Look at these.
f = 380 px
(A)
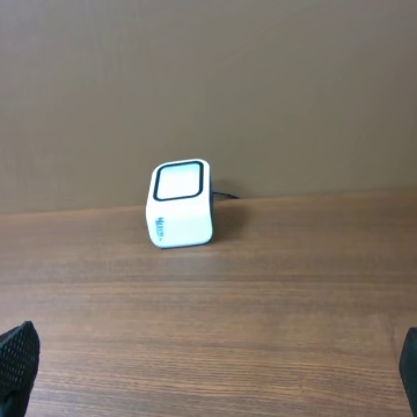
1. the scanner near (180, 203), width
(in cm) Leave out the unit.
9.0
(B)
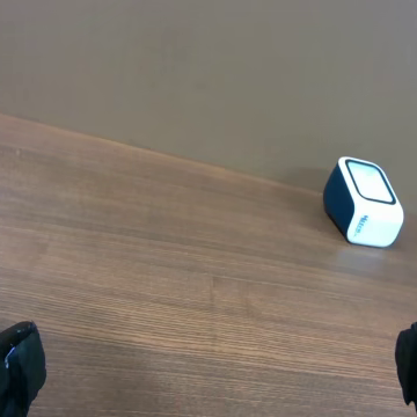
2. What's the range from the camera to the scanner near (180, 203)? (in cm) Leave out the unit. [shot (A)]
50.8
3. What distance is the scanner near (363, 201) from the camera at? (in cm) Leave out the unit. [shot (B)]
52.4
